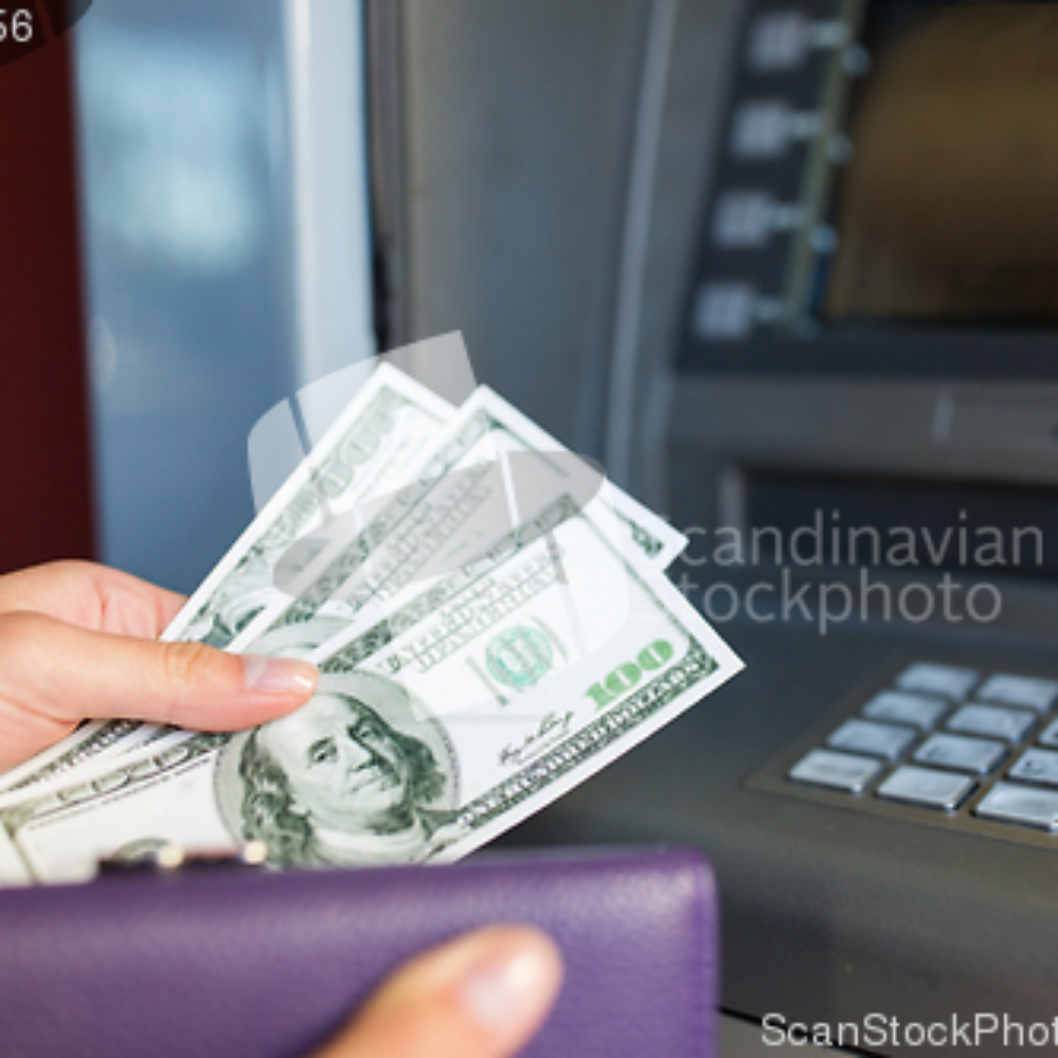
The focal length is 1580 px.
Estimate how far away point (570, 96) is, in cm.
49.1
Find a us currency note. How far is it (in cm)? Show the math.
Position in the image: (408, 722)
Opposite edges: (1, 868), (694, 614)
Size in the image = √((694 − 1)² + (868 − 614)²) = 738 px
True size ≈ 17.0 cm
Depth = focal length × true size / size in the image = 1580 × 17.0 / 738 = 36.4 cm
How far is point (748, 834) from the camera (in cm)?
34.0
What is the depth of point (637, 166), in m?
0.524
